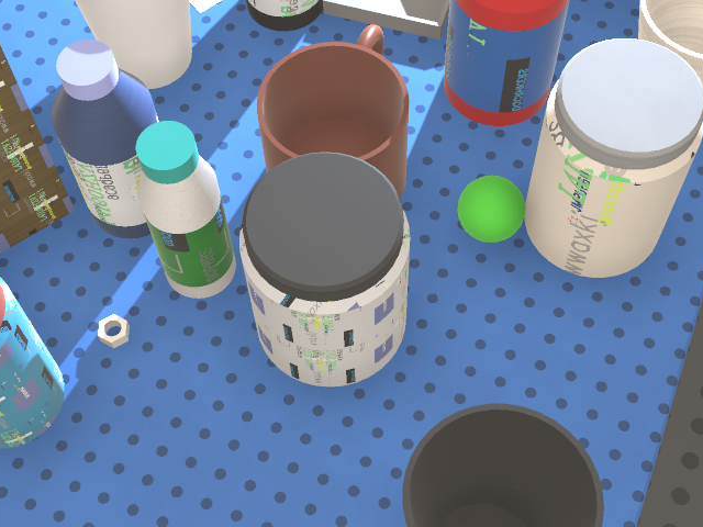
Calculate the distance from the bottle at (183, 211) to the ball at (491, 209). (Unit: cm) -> 18.0 cm
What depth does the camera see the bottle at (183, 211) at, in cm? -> 60.0 cm
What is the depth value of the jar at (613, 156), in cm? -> 57.5 cm
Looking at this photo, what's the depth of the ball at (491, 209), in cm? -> 66.6 cm
